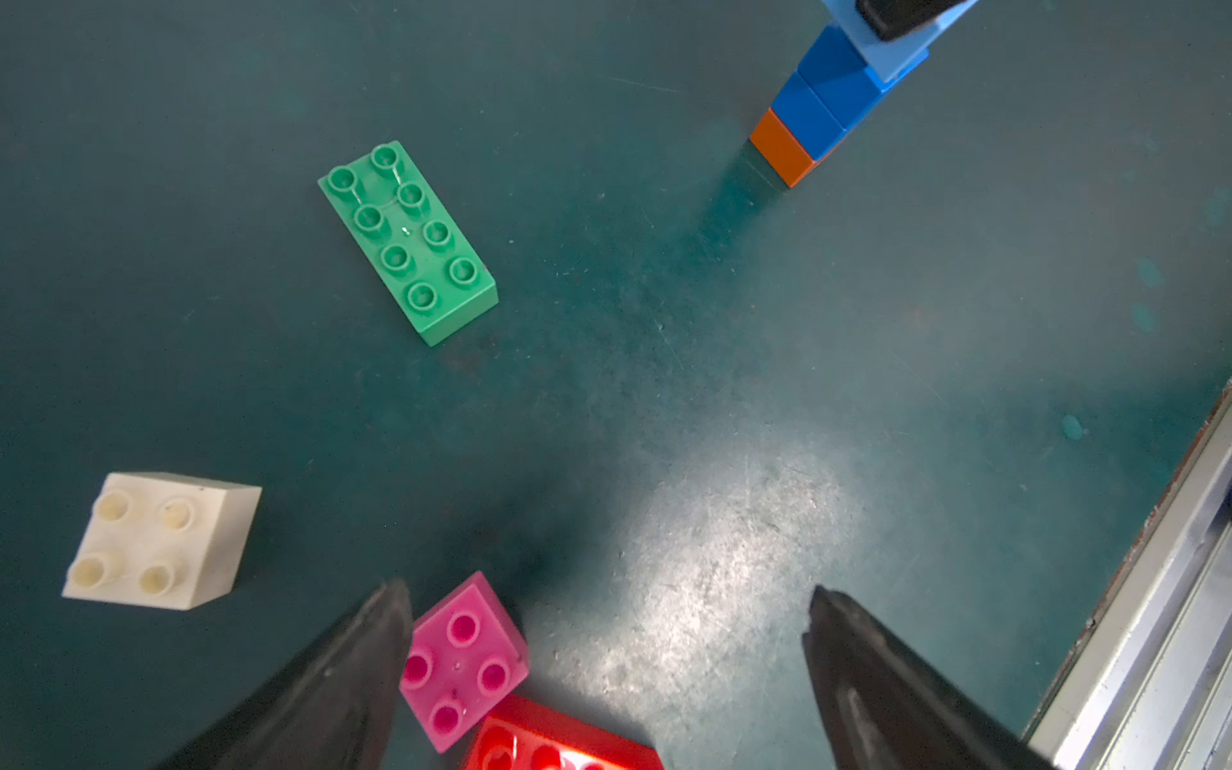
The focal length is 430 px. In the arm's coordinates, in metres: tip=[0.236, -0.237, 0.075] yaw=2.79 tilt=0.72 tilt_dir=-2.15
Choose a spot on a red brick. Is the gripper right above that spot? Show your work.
Red brick: at (561, 740)
Where the gripper would land: (578, 566)
Gap right in the picture ≈ -0.006 m
Gap up in the picture ≈ -0.044 m
Picture right, in the arm's axes = (cos(yaw), sin(yaw)) = (cos(2.79), sin(2.79)) = (-0.939, 0.344)
Picture up, in the arm's axes = (-sin(yaw), cos(yaw)) = (-0.344, -0.939)
Move = gap right × picture right + gap up × picture up = -0.006 × (-0.939, 0.344) + (-0.044) × (-0.344, -0.939) = (0.021, 0.039) m
Target = tip + move = (0.236, -0.237) + (0.021, 0.039) = (0.257, -0.198) m
Distance to move = √(0.021² + 0.039²) = 0.044 m
Lined up (within 0.02 m)? 0.044 ≥ 0.02, so no
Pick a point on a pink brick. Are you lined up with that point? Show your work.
Pink brick: at (464, 661)
Where the gripper would land: (578, 566)
Gap right in the picture ≈ -0.036 m
Gap up in the picture ≈ -0.021 m
Picture right, in the arm's axes = (cos(yaw), sin(yaw)) = (cos(2.79), sin(2.79)) = (-0.939, 0.344)
Picture up, in the arm's axes = (-sin(yaw), cos(yaw)) = (-0.344, -0.939)
Move = gap right × picture right + gap up × picture up = -0.036 × (-0.939, 0.344) + (-0.021) × (-0.344, -0.939) = (0.041, 0.007) m
Target = tip + move = (0.236, -0.237) + (0.041, 0.007) = (0.277, -0.230) m
Distance to move = √(0.041² + 0.007²) = 0.042 m
Lined up (within 0.02 m)? 0.042 ≥ 0.02, so no
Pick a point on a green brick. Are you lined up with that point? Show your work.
Green brick: at (408, 242)
Where the gripper would land: (578, 566)
Gap right in the picture ≈ -0.063 m
Gap up in the picture ≈ 0.106 m
Picture right, in the arm's axes = (cos(yaw), sin(yaw)) = (cos(2.79), sin(2.79)) = (-0.939, 0.344)
Picture up, in the arm's axes = (-sin(yaw), cos(yaw)) = (-0.344, -0.939)
Move = gap right × picture right + gap up × picture up = -0.063 × (-0.939, 0.344) + 0.106 × (-0.344, -0.939) = (0.023, -0.121) m
Target = tip + move = (0.236, -0.237) + (0.023, -0.121) = (0.259, -0.358) m
Distance to move = √(0.023² + (-0.121)²) = 0.123 m
Lined up (within 0.02 m)? 0.123 ≥ 0.02, so no
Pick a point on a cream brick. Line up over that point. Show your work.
Cream brick: at (159, 539)
Where the gripper would land: (578, 566)
Gap right in the picture ≈ -0.120 m
Gap up in the picture ≈ 0.014 m
Picture right, in the arm's axes = (cos(yaw), sin(yaw)) = (cos(2.79), sin(2.79)) = (-0.939, 0.344)
Picture up, in the arm's axes = (-sin(yaw), cos(yaw)) = (-0.344, -0.939)
Move = gap right × picture right + gap up × picture up = -0.120 × (-0.939, 0.344) + 0.014 × (-0.344, -0.939) = (0.108, -0.054) m
Target = tip + move = (0.236, -0.237) + (0.108, -0.054) = (0.344, -0.291) m
Distance to move = √(0.108² + (-0.054)²) = 0.121 m
Lined up to begin with (within 0.02 m)? 0.121 ≥ 0.02, so no
